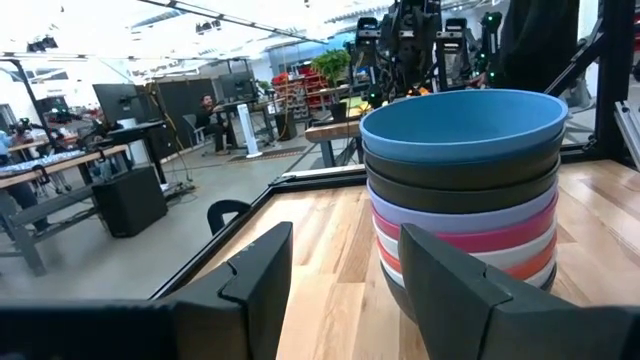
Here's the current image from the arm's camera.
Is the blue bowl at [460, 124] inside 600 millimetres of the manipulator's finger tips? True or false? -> True
